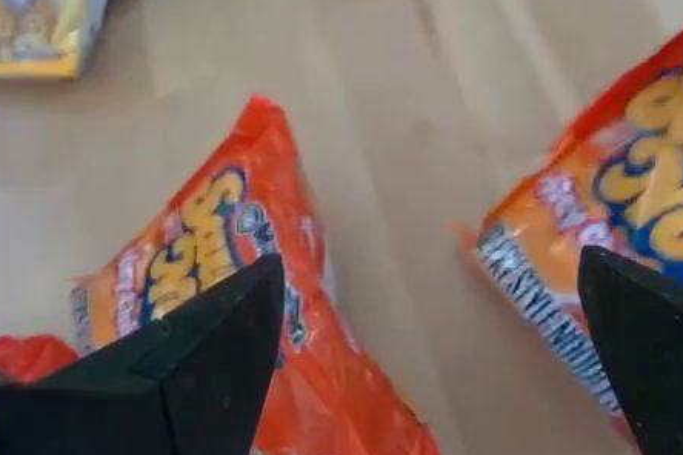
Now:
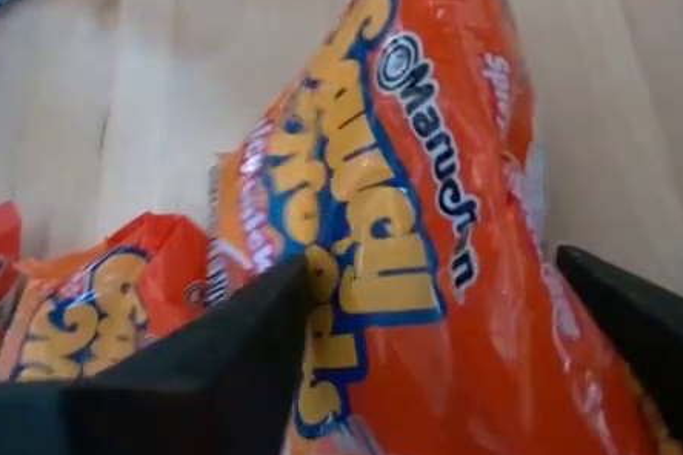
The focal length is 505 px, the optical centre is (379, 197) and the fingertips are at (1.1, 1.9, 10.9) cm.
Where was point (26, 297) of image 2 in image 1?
out of view
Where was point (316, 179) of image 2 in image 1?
[186, 289]
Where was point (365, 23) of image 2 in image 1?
[225, 194]
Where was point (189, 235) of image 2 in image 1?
[59, 354]
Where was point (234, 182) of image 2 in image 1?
[109, 300]
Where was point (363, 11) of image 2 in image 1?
[223, 185]
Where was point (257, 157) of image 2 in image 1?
[129, 279]
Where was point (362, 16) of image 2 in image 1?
[222, 188]
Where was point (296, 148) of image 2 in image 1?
[165, 271]
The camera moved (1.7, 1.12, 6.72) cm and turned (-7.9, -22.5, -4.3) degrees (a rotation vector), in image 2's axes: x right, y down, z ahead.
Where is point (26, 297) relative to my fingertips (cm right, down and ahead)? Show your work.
Match in image 1: out of view, so can't triangulate
Depth ≈ 18.3 cm
Right of the camera ≈ -13.0 cm
Down from the camera ≈ 3.7 cm
From the fingertips = (right, down, depth) - fingertips = (-13.0, 3.7, 18.3) - (1.1, 1.9, 10.9) = (-14.1, 1.8, 7.4) cm
Between the fingers? no
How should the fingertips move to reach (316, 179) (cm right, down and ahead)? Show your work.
Match in image 1: (186, 289)
Lens distortion: small
Without the rotation = (186, 289) rotated by (7.9, 22.5, 4.3) degrees = (391, 208)
Disparity in x = 391 - 316 = 75 px
Pixels from centre = 391 - 379 = 12 px
Depth = (focal length × move right - pixels from centre × move ahead) / disparity = (505 × 1.7 - 12 × 6.72) / 75 = (858.5 - 80.64) / 75 = 777.86 / 75 = 10.4 cm
Right of the camera = (x - centre x) × depth / focal length = (316 - 379) × 10.4 / 505 = -1.3 cm
Down from the camera = (y - centre y) × depth / focal length = (179 - 197) × 10.4 / 505 = -0.4 cm
From the fingertips = (right, down, depth) - fingertips = (-1.3, -0.4, 10.4) - (1.1, 1.9, 10.9) = (-2.4, -2.3, -0.5) cm
Between the fingers? no
